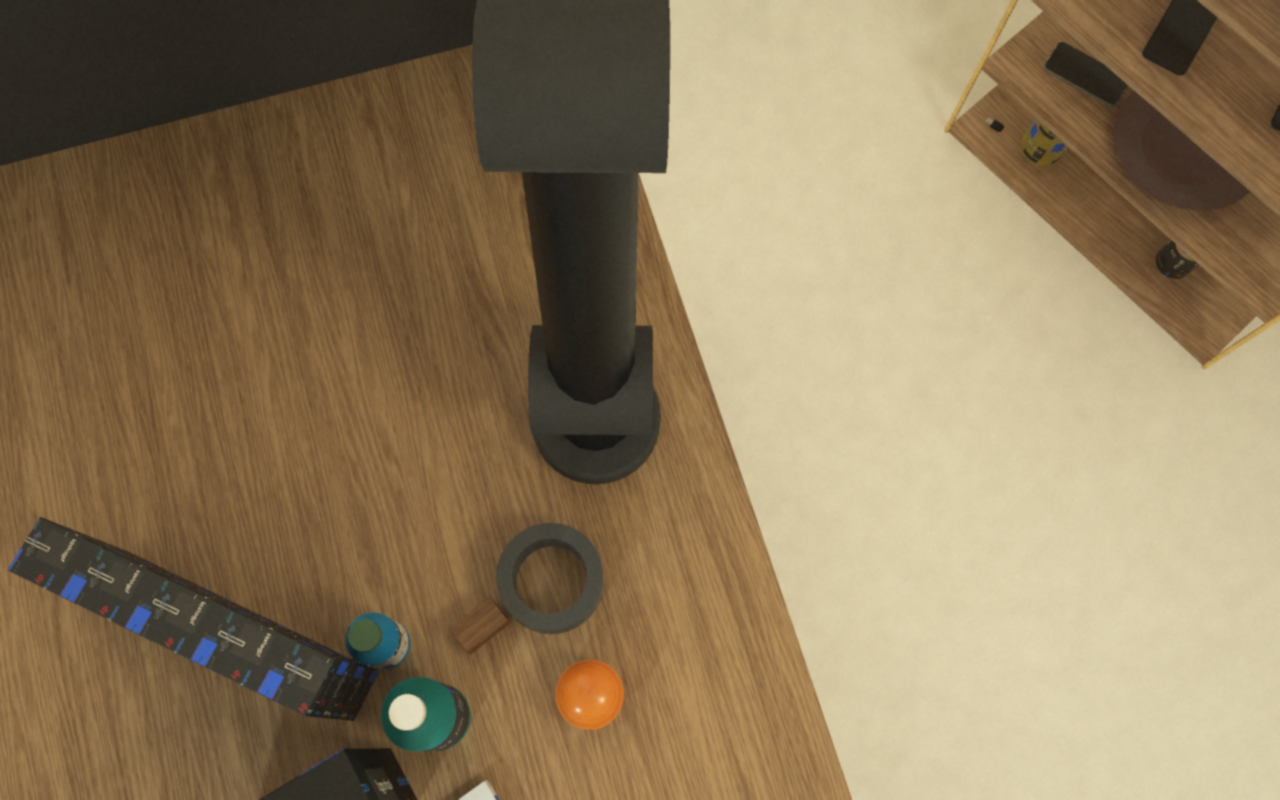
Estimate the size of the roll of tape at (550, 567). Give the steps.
Actual size ≈ 11.1 cm
Endpoints: (550, 523), (550, 633)
Apparent size = 633 - 523 = 110 px
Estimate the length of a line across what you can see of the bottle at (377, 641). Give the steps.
Actual size ≈ 4.9 cm
Endpoints: (366, 664), (389, 618)
Apparent size = sqrt((389 - 366)^2 + (664 - 618)^2) = 51 px
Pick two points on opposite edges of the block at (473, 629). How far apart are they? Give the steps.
Actual size ≈ 5.2 cm
Endpoints: (459, 641), (500, 609)
Apparent size = sqrt((500 - 459)^2 + (641 - 609)^2) = 52 px
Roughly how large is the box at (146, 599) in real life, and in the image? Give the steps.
Actual size ≈ 34.4 cm
Endpoints: (25, 541), (362, 704)
Apparent size = sqrt((362 - 25)^2 + (704 - 541)^2) = 374 px
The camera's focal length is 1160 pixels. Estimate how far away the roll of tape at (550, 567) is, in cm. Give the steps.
Distance from the camera = focal length * actual size / apparent size = 1160 * 11.1 / 110 = 117.1 cm
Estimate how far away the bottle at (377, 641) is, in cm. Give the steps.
Distance from the camera = focal length * actual size / apparent size = 1160 * 4.9 / 51 = 111.5 cm
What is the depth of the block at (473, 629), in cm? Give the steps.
Distance from the camera = focal length * actual size / apparent size = 1160 * 5.2 / 52 = 116.0 cm
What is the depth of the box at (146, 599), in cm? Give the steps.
Distance from the camera = focal length * actual size / apparent size = 1160 * 34.4 / 374 = 106.7 cm
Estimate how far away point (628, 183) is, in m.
0.789
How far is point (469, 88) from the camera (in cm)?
139.5
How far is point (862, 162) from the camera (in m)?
2.300
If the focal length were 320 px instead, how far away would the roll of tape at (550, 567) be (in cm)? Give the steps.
Distance from the camera = focal length * actual size / apparent size = 320 * 11.1 / 110 = 32.3 cm
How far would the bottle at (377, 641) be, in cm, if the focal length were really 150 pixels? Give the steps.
Distance from the camera = focal length * actual size / apparent size = 150 * 4.9 / 51 = 14.4 cm
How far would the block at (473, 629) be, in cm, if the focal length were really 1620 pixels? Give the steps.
Distance from the camera = focal length * actual size / apparent size = 1620 * 5.2 / 52 = 162.0 cm
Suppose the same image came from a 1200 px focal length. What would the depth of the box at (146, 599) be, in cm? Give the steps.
Distance from the camera = focal length * actual size / apparent size = 1200 * 34.4 / 374 = 110.4 cm
